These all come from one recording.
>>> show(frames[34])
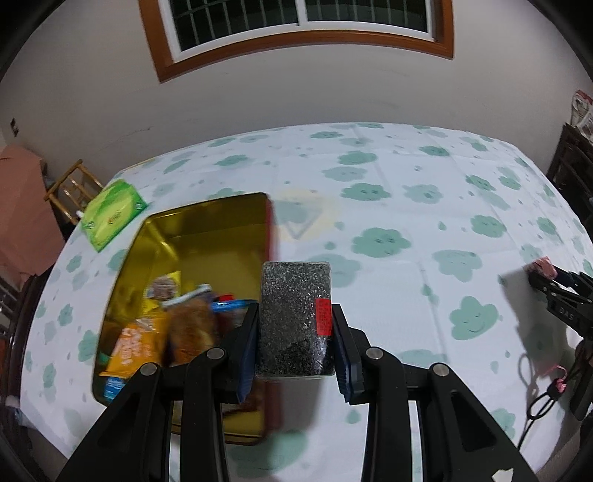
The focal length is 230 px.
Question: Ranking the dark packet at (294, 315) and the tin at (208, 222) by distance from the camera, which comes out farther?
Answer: tin

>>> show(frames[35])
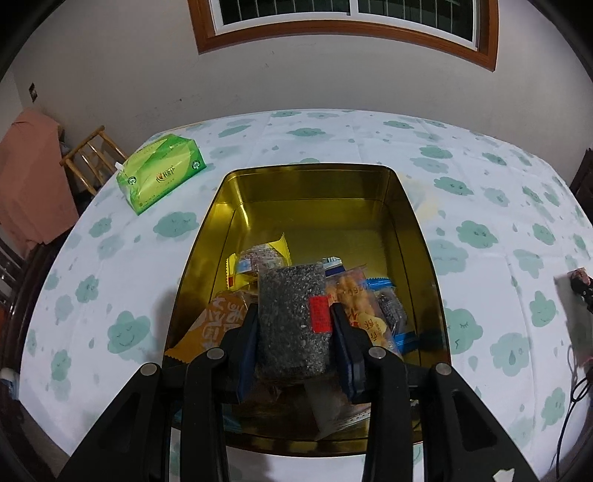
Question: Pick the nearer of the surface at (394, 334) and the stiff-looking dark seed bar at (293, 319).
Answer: stiff-looking dark seed bar at (293, 319)

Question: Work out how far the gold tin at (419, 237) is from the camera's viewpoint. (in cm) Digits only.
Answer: 15.4

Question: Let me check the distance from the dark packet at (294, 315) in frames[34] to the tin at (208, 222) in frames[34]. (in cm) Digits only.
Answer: 21.0

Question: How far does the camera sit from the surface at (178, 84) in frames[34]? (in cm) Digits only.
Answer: 81.7

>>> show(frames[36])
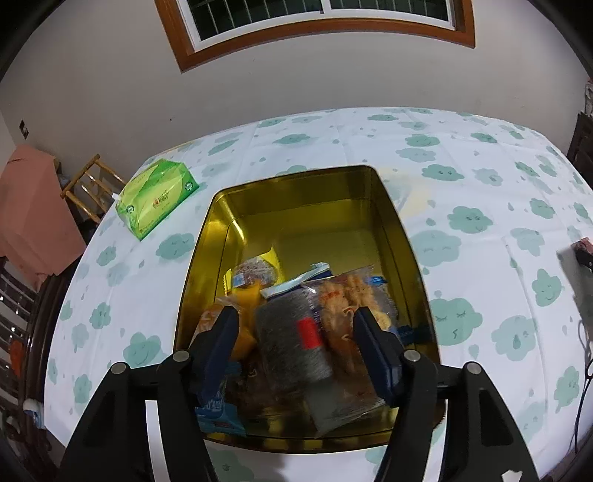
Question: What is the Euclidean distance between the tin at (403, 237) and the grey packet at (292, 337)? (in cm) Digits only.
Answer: 10.7

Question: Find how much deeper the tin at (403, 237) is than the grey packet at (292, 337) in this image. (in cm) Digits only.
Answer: 2.7

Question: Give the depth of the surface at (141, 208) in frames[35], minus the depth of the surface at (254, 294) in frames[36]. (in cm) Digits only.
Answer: 10.4

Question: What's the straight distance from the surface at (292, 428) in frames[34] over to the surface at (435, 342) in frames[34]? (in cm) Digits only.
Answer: 14.3

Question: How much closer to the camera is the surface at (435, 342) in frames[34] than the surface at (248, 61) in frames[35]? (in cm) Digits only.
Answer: 62.9

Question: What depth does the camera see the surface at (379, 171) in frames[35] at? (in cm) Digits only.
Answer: 20.9

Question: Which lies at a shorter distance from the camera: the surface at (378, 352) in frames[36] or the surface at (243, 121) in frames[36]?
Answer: surface at (378, 352) in frames[36]

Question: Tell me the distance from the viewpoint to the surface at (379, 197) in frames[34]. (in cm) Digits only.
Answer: 29.0

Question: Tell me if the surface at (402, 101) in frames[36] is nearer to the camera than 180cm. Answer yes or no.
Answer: Yes.

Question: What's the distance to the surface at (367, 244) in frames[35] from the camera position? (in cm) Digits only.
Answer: 21.4

